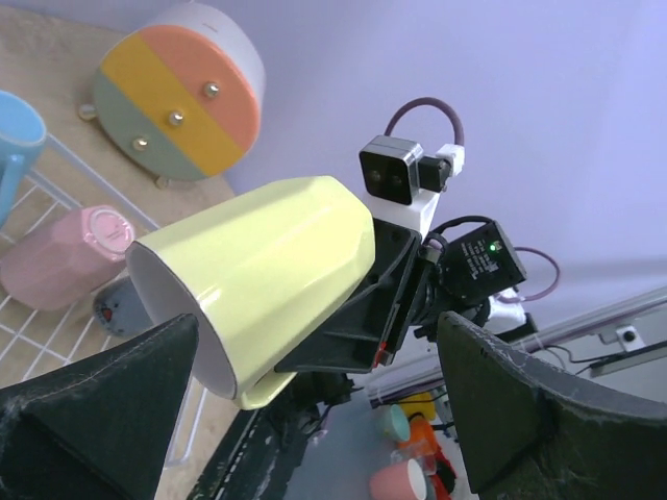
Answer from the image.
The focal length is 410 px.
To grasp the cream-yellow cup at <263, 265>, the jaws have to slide left.
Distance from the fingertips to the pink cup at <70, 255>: 323 mm.
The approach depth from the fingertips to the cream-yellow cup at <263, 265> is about 28 mm.
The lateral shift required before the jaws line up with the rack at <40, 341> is 317 mm to the left.
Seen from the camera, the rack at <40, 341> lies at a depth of 438 mm.
